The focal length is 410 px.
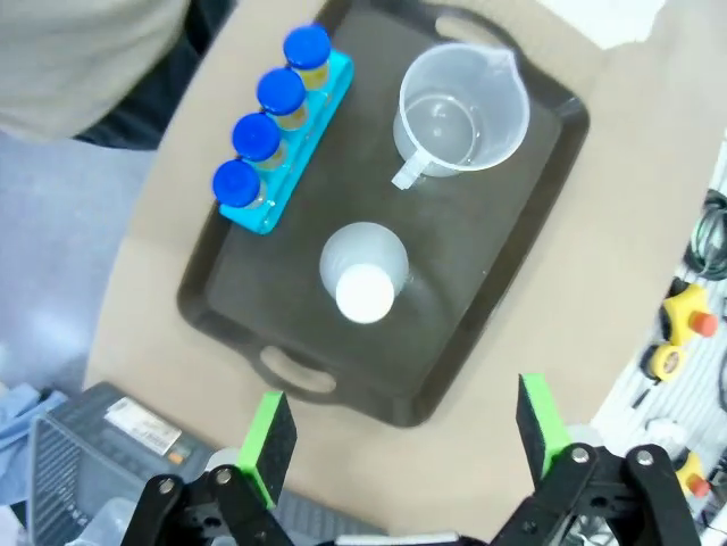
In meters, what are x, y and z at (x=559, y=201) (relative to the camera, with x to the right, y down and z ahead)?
(0.204, -0.082, 0.399)

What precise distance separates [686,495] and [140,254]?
3.328 feet

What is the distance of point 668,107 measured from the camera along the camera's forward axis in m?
0.375

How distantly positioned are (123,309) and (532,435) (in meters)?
0.449

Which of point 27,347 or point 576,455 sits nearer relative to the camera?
point 576,455

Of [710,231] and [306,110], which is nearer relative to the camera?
[306,110]

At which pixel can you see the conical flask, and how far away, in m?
(364,279), 0.266 m

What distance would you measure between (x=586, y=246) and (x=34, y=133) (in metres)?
0.648

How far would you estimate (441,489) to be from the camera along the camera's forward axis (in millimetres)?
462

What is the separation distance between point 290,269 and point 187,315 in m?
0.116

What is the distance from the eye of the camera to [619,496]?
0.258 ft

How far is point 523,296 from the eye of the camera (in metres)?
0.418

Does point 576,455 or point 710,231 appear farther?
point 710,231

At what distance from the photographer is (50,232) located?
1.298 metres

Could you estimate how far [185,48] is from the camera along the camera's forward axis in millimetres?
453

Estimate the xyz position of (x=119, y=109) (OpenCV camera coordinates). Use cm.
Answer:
(-30.8, -21.2, 42.2)

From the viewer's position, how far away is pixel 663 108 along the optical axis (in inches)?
14.78

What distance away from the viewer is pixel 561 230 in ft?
1.328
